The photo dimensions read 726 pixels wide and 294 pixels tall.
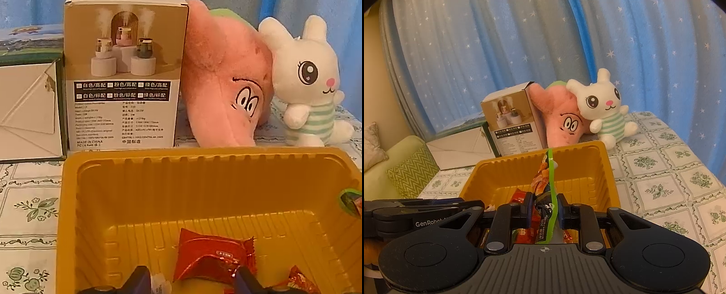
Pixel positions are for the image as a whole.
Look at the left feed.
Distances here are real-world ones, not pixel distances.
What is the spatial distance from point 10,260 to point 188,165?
0.18 metres

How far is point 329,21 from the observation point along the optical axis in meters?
0.56

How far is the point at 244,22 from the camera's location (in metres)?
0.43

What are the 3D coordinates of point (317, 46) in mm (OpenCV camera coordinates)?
(174, -135, 404)

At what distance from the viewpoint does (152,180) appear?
289 mm

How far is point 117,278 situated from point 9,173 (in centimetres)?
19.4

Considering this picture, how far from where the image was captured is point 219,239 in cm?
26.0

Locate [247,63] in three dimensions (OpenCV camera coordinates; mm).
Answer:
(83, -107, 414)

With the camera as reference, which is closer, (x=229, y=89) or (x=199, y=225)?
(x=199, y=225)

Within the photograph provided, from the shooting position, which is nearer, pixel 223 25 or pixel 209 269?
pixel 209 269

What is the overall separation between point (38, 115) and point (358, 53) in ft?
2.08

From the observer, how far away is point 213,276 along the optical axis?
25.1 cm

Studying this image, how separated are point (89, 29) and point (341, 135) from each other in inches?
14.13

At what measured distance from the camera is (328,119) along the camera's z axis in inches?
16.68

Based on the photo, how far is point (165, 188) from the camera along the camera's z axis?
0.29 metres

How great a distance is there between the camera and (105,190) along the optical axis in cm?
28.1
